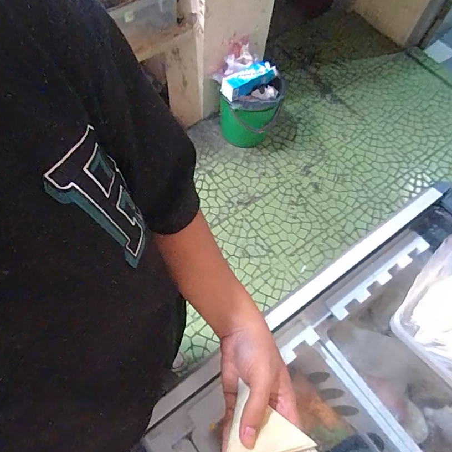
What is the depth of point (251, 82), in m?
1.42
